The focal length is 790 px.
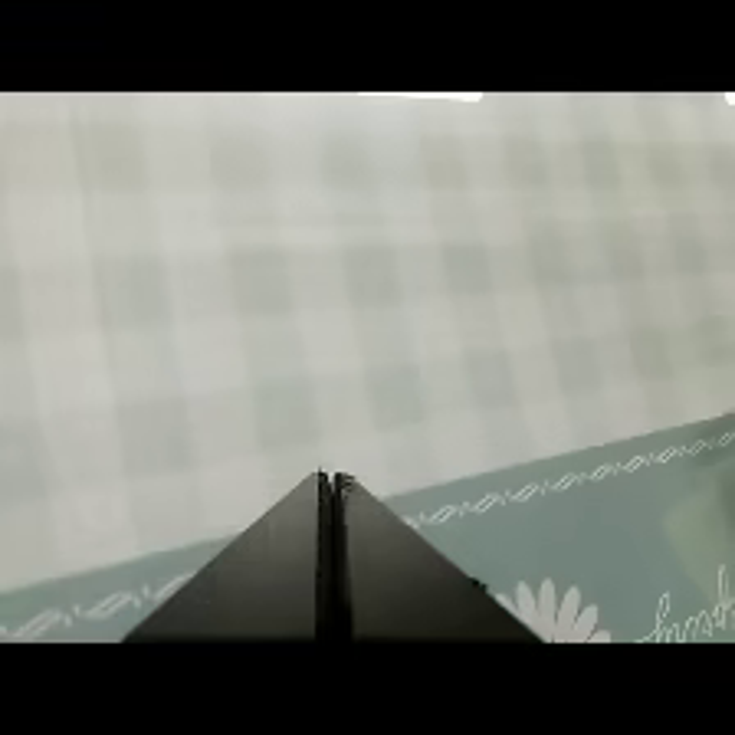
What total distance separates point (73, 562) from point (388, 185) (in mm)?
314

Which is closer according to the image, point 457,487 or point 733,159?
point 457,487

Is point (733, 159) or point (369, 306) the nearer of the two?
point (369, 306)

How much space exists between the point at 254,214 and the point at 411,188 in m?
0.12

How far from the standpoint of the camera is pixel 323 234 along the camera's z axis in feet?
1.66

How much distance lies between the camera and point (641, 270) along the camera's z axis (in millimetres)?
632

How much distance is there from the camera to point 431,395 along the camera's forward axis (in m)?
0.52

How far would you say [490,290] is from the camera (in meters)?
0.56

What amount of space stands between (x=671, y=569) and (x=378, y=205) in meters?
0.34

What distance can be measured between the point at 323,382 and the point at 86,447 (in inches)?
5.72

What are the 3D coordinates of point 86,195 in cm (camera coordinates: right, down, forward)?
(-14.3, -10.4, 44.0)

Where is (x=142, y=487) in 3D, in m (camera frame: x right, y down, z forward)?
(-0.107, 0.057, 0.422)

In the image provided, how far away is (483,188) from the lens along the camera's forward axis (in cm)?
57.7

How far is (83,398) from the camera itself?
0.42 metres

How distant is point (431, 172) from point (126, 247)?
0.751 ft

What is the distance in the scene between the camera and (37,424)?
40.5 cm

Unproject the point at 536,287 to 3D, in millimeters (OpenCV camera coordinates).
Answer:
(142, -68, 578)

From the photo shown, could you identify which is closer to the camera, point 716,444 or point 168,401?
point 168,401

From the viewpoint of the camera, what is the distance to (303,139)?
20.30 inches

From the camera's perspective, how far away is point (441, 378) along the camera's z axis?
523 millimetres

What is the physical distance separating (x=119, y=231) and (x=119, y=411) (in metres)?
0.10
